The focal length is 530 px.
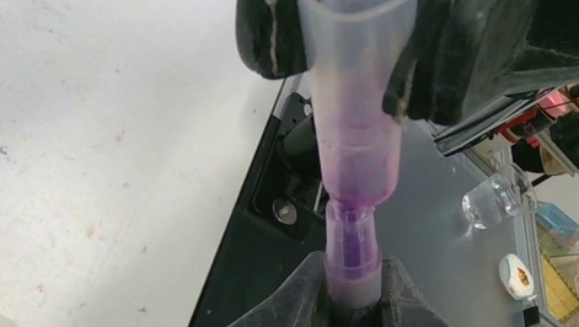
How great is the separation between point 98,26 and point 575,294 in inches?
52.08

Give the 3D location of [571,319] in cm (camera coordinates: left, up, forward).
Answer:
(-75.1, -41.4, 129.8)

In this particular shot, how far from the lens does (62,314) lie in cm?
38.1

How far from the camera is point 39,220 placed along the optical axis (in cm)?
40.7

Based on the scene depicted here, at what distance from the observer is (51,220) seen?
1.353ft

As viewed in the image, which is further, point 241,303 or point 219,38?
point 219,38

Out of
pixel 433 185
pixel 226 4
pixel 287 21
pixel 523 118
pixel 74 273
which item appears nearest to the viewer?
pixel 287 21

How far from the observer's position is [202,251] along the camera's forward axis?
0.479 m

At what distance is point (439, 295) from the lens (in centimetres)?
66.7

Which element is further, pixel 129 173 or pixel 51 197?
pixel 129 173

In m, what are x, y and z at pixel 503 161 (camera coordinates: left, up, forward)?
(-0.433, 0.005, 1.029)

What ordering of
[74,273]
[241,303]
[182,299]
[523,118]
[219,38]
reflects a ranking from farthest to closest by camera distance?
[523,118]
[219,38]
[241,303]
[182,299]
[74,273]

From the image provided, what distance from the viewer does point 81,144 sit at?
1.508ft

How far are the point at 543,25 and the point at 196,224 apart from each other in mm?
414

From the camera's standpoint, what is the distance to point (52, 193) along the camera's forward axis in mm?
423

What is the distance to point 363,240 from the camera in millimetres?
93

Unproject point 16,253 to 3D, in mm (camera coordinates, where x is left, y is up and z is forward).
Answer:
(181, -62, 385)

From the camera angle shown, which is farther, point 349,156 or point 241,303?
point 241,303

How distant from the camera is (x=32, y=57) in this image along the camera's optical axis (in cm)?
47.4

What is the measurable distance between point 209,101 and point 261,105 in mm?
72

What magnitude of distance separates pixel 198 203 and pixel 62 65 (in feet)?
0.524

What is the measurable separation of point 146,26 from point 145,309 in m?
0.297

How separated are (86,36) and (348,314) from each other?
0.479 meters
